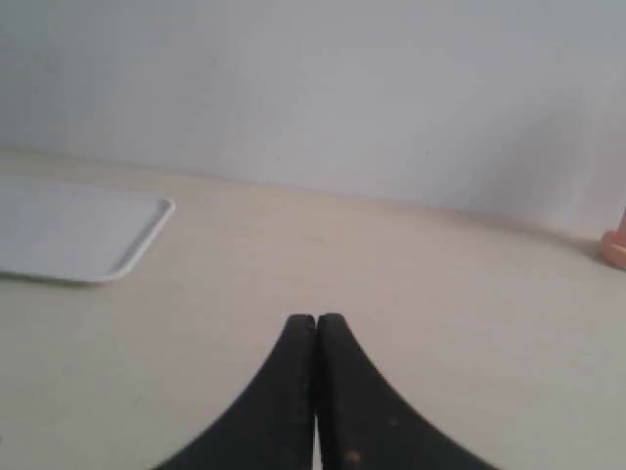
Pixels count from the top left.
[request] Let me know the depth of the tray located at (79, 230). (in millimeters) A rough figure will do. Answer in JSON.
[reply] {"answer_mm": 540}
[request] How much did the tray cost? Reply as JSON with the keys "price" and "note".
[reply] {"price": null, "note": "The photo can't show what the tray cost."}
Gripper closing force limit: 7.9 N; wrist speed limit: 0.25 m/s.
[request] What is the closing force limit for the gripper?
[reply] 7.9 N
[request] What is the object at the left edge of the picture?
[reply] A light grey tray
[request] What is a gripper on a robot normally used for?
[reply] Grasping and holding objects
